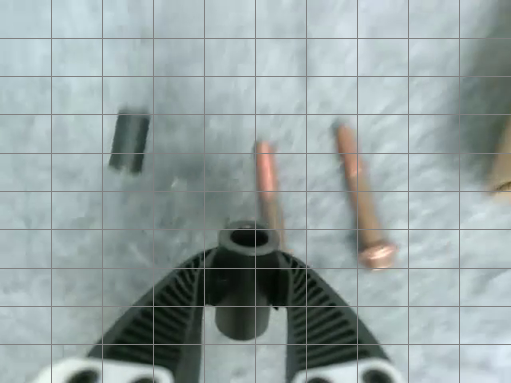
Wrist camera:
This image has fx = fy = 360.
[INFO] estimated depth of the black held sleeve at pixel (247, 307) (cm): 11.7
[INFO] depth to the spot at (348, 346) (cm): 8.4
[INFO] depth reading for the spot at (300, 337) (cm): 8.8
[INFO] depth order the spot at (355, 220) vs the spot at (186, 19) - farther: spot at (186, 19)
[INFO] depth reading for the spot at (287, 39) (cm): 21.1
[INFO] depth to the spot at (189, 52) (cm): 22.5
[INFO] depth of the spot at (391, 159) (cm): 18.7
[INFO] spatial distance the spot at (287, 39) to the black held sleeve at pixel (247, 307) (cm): 15.9
